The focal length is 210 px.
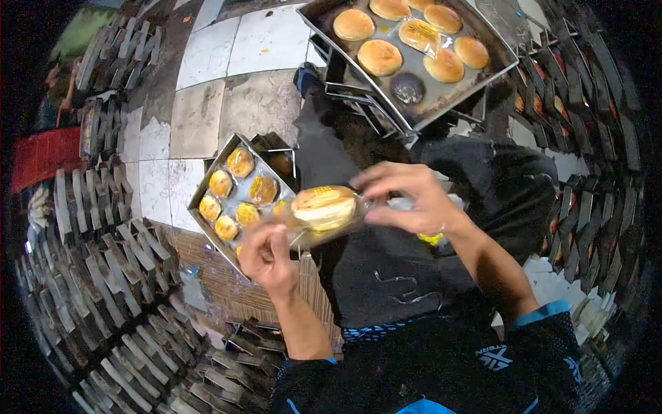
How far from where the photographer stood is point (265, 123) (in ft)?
2.64

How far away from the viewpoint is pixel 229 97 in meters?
0.80

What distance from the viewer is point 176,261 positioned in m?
1.09

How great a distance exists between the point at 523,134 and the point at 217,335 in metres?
2.38

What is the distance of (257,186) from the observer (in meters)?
0.68

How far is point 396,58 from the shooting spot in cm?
37.0

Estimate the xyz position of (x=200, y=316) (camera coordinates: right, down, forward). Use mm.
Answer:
(-1044, 816, 1244)

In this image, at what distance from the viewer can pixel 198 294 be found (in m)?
1.15

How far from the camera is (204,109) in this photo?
0.83 m

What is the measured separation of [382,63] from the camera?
375 mm

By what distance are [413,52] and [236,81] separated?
786 mm

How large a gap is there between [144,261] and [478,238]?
1515 mm

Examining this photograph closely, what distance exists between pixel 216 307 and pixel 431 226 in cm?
142.2

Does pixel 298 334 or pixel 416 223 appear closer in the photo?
pixel 416 223

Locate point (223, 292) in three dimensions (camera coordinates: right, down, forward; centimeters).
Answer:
(-68.4, 49.5, 109.5)

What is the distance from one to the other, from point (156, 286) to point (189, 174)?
78.0cm

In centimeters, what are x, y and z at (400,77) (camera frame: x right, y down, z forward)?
(15.2, -31.1, 40.6)

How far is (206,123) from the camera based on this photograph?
0.84m

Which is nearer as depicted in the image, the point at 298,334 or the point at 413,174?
the point at 413,174

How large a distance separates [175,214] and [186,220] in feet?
0.35
